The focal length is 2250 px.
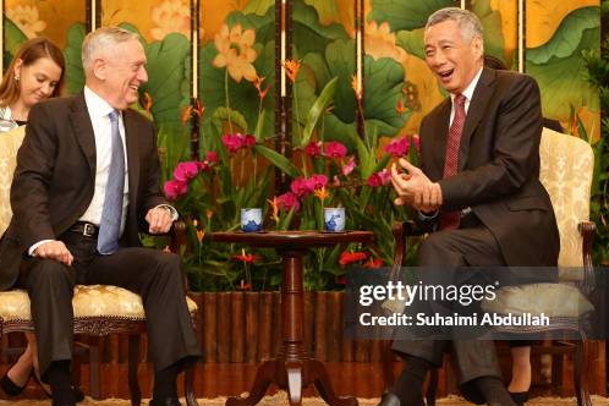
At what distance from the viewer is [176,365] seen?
7622 mm

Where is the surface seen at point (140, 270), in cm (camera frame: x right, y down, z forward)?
(-57, 24, 778)

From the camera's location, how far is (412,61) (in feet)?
39.7

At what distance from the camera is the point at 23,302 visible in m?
7.60

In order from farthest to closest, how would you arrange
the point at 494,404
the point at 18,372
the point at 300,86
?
the point at 300,86
the point at 18,372
the point at 494,404

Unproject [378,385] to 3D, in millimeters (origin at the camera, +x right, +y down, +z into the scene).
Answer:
(323, 799, 9819)

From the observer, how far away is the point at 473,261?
25.4ft

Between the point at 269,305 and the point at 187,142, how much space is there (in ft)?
6.46

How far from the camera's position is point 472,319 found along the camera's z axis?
7.62 metres

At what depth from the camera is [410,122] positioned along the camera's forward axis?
12.1m

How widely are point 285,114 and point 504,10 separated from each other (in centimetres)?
133

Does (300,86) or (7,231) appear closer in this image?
(7,231)

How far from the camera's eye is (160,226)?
26.3 feet

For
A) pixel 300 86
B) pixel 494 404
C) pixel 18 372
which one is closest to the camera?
pixel 494 404

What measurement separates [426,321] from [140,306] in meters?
1.00

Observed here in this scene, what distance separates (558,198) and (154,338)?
6.18 feet

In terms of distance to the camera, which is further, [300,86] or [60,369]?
[300,86]

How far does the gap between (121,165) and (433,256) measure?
125 cm

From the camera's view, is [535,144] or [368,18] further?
[368,18]

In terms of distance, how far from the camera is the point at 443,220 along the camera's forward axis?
27.1 feet

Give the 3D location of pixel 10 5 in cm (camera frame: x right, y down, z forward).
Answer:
(-155, -104, 1181)

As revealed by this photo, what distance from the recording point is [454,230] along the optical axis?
25.7 feet

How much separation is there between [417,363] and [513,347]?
3.65 feet
